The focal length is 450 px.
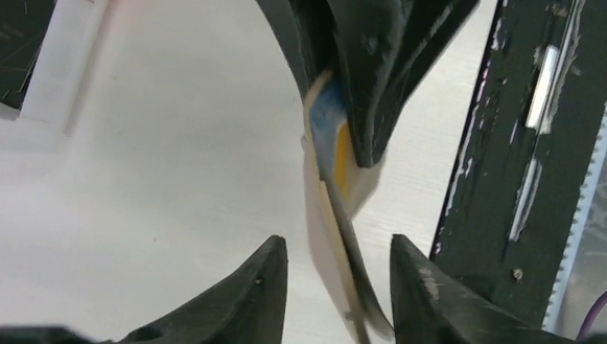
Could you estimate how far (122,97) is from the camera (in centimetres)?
36.5

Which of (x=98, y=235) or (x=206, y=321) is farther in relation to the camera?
(x=98, y=235)

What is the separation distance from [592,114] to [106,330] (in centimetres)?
44.8

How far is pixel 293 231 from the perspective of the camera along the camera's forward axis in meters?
0.374

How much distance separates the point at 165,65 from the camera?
0.364 m

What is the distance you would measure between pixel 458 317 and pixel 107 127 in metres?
0.345

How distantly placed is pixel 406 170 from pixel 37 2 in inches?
11.86

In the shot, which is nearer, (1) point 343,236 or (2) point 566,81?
(1) point 343,236

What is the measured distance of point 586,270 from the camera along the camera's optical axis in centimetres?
37.9

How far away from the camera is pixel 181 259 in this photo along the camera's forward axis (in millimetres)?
374

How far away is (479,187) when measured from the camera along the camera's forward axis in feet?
1.228

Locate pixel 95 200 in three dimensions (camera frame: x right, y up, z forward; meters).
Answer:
(-0.163, -0.023, 0.370)

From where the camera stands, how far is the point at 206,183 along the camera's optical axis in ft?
1.216

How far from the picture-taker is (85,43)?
333mm

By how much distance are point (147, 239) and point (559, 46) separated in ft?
1.238

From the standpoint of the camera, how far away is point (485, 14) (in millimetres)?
366

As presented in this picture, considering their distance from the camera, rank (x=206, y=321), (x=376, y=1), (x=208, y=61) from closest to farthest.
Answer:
(x=206, y=321) → (x=376, y=1) → (x=208, y=61)

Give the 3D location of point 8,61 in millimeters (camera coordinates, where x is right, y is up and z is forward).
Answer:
(-208, 78, 340)

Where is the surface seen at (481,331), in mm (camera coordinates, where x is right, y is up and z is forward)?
(29, -26, 70)

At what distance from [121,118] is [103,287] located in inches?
5.34

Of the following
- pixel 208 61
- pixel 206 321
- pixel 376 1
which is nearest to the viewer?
pixel 206 321

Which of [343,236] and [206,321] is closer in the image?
[206,321]

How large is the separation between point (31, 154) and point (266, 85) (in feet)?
0.618
